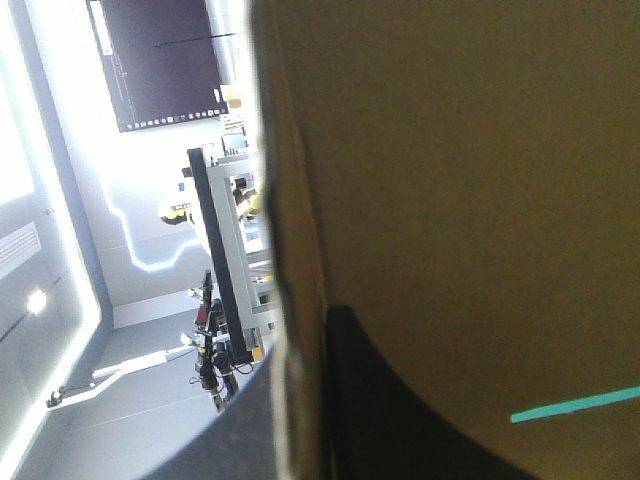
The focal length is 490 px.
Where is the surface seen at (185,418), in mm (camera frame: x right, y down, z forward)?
(-1215, 1895, 4645)

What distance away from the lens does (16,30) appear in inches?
199.34

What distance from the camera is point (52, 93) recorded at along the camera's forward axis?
5.498m

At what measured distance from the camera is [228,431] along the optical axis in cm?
7.0

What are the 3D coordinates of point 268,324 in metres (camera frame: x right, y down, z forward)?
(-0.205, 0.473, 2.139)

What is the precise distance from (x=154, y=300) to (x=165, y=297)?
13.7cm

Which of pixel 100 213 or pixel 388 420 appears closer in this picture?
pixel 388 420

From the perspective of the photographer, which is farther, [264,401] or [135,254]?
[135,254]

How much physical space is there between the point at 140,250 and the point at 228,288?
4.501 m

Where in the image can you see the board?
(449, 200)

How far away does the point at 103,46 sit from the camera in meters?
5.382

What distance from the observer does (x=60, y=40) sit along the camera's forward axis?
5.364m

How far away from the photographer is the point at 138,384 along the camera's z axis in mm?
5240

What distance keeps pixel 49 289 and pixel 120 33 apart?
2.811 m

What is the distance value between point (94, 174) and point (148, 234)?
0.935m

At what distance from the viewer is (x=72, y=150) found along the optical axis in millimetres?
5658

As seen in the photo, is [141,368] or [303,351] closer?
[303,351]

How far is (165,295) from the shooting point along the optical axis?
635.7cm
